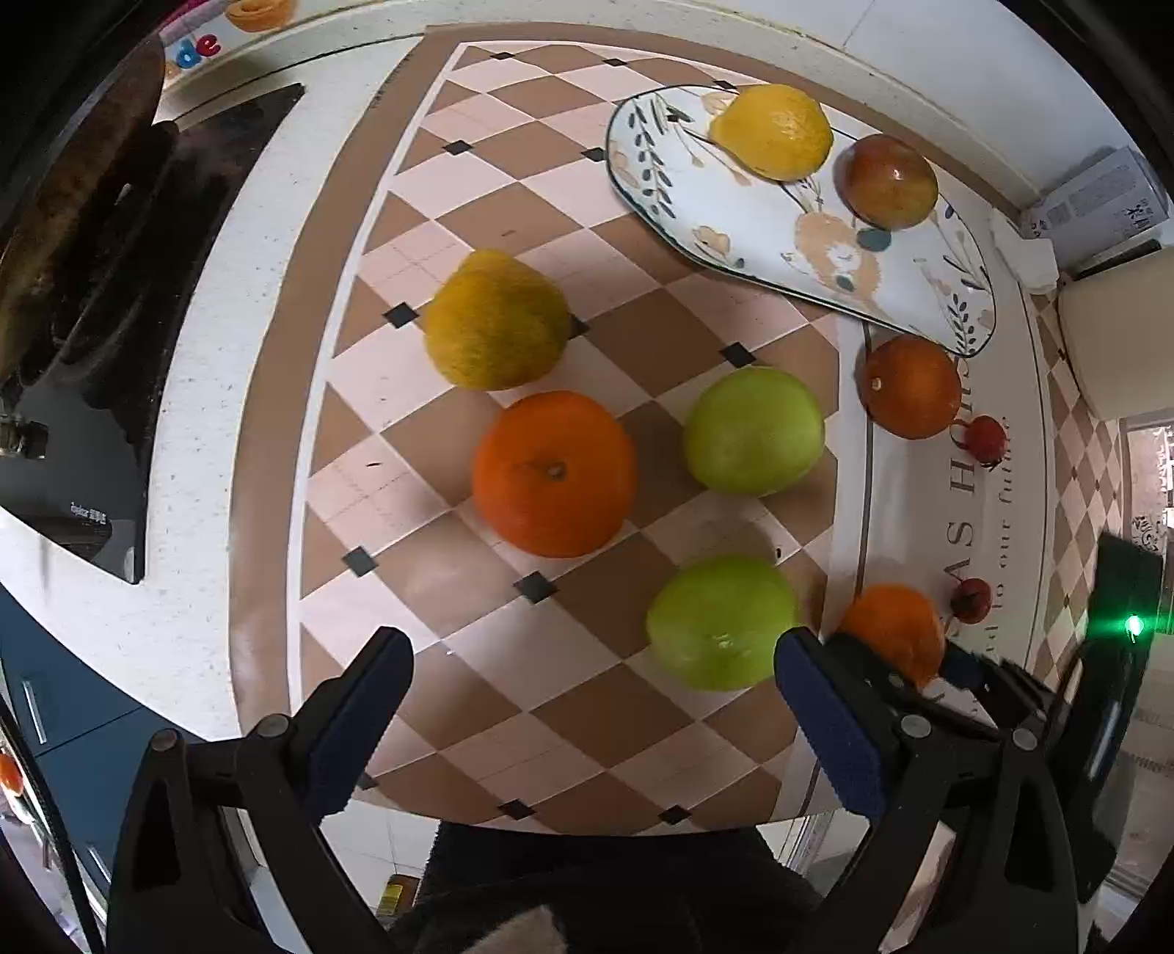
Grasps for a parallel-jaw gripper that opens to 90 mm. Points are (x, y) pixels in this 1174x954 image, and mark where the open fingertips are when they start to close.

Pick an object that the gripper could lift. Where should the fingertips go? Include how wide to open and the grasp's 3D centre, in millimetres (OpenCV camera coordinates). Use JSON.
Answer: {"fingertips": [[409, 368], [591, 310]], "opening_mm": 80, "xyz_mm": [-38, -67, 175]}

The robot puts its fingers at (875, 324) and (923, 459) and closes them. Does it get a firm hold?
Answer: Yes

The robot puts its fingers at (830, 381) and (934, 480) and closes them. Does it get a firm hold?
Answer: No

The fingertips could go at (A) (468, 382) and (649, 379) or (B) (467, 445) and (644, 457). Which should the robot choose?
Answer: B

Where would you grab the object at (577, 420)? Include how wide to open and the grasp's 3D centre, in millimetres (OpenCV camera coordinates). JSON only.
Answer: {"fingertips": [[453, 481], [655, 472]], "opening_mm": 83, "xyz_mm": [-15, -9, 181]}

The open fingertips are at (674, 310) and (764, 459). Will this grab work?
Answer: No

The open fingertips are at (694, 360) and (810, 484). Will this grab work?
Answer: Yes

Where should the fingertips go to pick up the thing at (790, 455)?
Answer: [[704, 363], [768, 517]]

